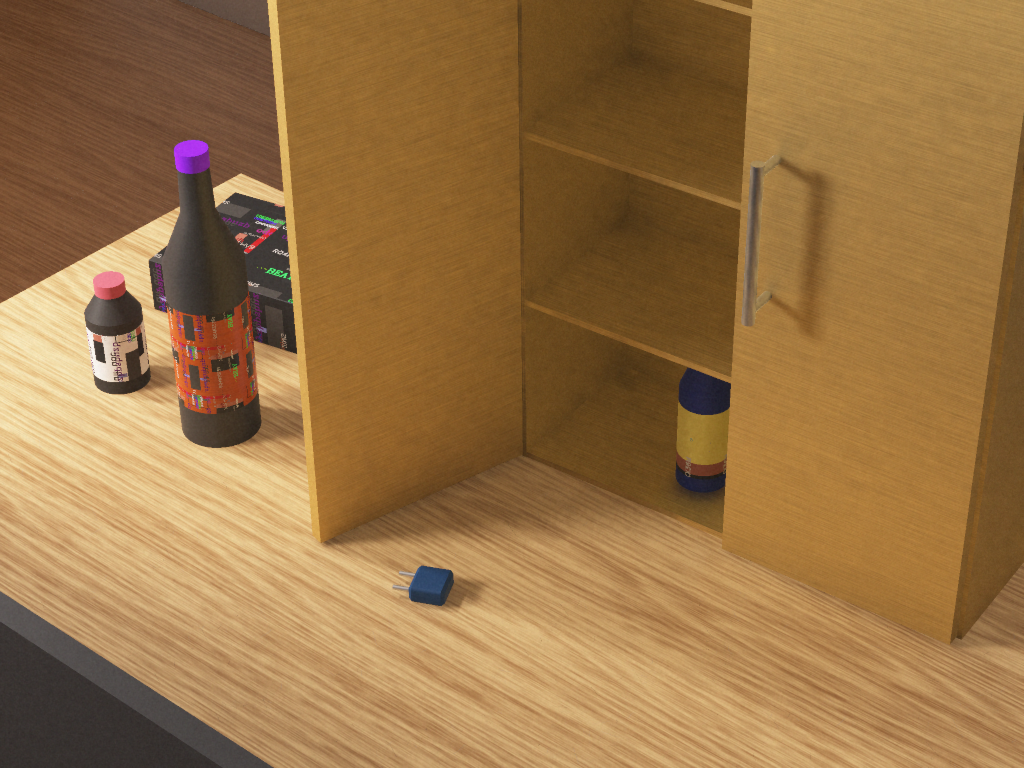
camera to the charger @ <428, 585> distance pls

1.87 metres

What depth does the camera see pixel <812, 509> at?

1.83 metres

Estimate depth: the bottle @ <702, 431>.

1.94 metres

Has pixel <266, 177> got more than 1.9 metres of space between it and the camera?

yes

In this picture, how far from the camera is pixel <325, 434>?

1.87 metres

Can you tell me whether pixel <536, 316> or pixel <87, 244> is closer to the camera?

pixel <536, 316>

